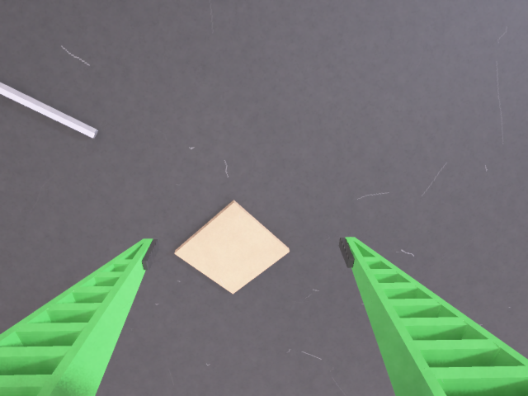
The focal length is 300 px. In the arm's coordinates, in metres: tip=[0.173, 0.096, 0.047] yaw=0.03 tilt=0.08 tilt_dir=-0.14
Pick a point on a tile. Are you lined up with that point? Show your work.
Tile: at (232, 248)
Spot straight below the gripper: (244, 184)
Offset right in the picture ≈ -0.010 m
Offset up in the picture ≈ -0.047 m
Picture right, in the arm's axes = (cos(yaw), sin(yaw)) = (cos(0.03), sin(0.03)) = (1.000, 0.030)
Picture up, in the arm's axes = (-sin(yaw), cos(yaw)) = (-0.030, 1.000)
Move = offset right * picture right + offset up * picture up = -0.010 * (1.000, 0.030) + (-0.047) * (-0.030, 1.000) = (-0.009, -0.047) m
New position = tip + move = (0.173, 0.096) + (-0.009, -0.047) = (0.164, 0.049) m
Length of the move = sqrt((-0.009)^2 + (-0.047)^2) = 0.048 m
Lined up (within 0.02 m)? 0.048 >= 0.02, so no
